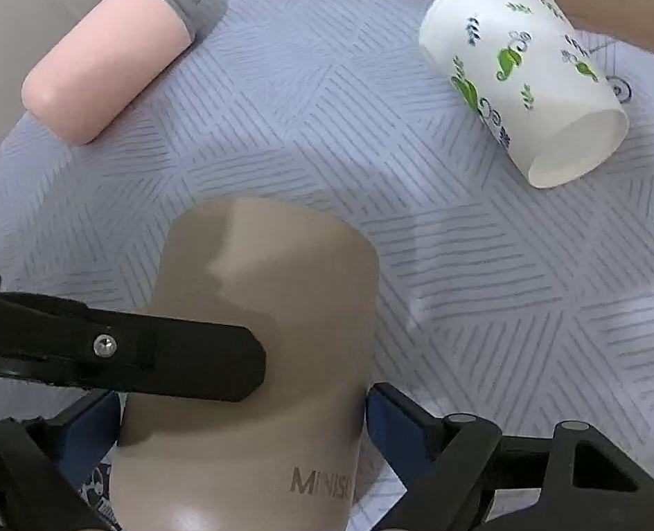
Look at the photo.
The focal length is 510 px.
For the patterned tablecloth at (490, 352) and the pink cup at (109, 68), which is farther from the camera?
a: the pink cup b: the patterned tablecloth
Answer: a: the pink cup
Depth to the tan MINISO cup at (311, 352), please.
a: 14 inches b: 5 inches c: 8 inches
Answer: b: 5 inches
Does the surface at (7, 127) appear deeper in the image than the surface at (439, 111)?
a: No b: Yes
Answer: b: Yes
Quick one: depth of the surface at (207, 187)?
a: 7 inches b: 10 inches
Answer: b: 10 inches
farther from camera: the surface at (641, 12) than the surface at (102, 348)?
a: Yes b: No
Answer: a: Yes
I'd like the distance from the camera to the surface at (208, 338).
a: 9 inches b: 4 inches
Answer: b: 4 inches
